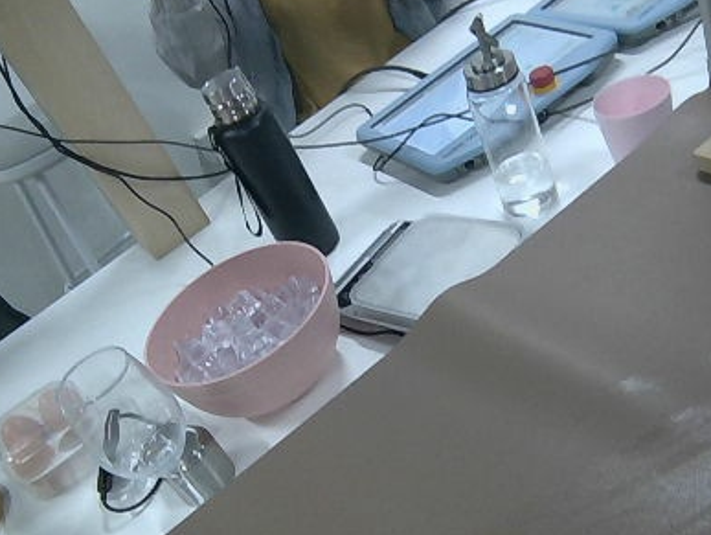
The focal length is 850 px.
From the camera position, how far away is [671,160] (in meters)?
0.698

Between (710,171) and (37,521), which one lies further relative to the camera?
(37,521)

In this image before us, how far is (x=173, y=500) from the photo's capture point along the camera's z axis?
780 millimetres

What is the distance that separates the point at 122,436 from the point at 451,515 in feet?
0.839

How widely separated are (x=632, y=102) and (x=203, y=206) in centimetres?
64.0

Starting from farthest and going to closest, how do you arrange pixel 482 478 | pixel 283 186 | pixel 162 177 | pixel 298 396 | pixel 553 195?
1. pixel 162 177
2. pixel 283 186
3. pixel 553 195
4. pixel 298 396
5. pixel 482 478

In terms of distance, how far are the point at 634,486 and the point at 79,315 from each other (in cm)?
86.7

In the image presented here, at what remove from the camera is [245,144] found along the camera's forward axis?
91.9 cm

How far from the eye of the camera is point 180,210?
1.167 m

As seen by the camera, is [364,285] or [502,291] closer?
[502,291]

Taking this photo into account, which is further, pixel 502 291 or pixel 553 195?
pixel 553 195

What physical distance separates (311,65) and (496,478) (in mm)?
1162

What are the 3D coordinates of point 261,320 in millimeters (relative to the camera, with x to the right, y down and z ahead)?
(-92, 52, 837)

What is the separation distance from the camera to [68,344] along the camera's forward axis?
3.632 feet

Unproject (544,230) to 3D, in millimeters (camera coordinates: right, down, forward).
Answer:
(154, -30, 695)

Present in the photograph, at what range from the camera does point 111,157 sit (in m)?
1.102

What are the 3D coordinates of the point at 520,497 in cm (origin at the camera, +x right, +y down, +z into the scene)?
(9.9, 13.7, 50.0)

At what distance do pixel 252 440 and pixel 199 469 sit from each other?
0.212ft

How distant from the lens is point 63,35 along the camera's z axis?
1041 millimetres

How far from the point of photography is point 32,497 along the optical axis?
88.4 cm

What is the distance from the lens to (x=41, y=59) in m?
1.037

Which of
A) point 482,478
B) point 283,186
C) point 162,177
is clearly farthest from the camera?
point 162,177

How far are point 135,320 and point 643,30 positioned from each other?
72.2 cm
